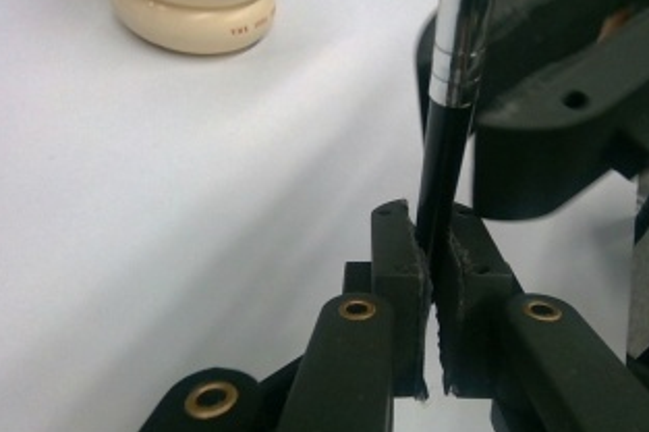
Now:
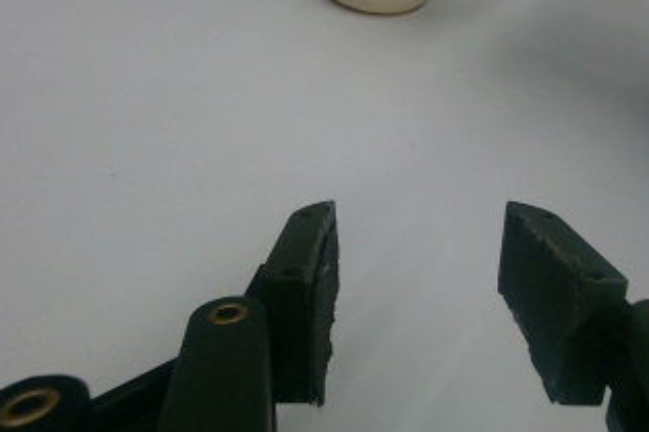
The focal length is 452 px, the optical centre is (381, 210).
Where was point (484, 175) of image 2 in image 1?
[329, 270]
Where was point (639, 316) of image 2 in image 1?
on the gripper
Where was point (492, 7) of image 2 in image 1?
[346, 38]
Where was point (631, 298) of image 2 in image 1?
hidden
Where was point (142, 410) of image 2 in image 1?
on the gripper
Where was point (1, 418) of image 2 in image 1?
on the gripper
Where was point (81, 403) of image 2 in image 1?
on the gripper
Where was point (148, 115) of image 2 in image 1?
out of view
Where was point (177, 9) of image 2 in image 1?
out of view
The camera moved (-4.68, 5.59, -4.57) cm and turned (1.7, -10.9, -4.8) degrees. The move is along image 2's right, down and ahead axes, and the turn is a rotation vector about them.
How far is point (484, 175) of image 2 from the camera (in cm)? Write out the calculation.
Match in image 1: (329, 270)
Lens distortion: small
Without the rotation = (329, 270) rotated by (-1.7, 10.9, 4.8) degrees = (410, 282)
Shift in y = 282 - 175 = 107 px
Pixels from centre = 282 - 210 = 72 px
Depth = (focal length * move down - pixels from centre * move ahead) / shift = (452 * 5.59 - 72 * (-4.57)) / 107 = (2526.68 - (-329.04)) / 107 = 2855.72 / 107 = 26.7 cm
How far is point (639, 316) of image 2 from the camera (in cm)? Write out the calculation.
Match in image 1: it moves with the camera, so can't triangulate
Depth by eye ~ 6.8 cm
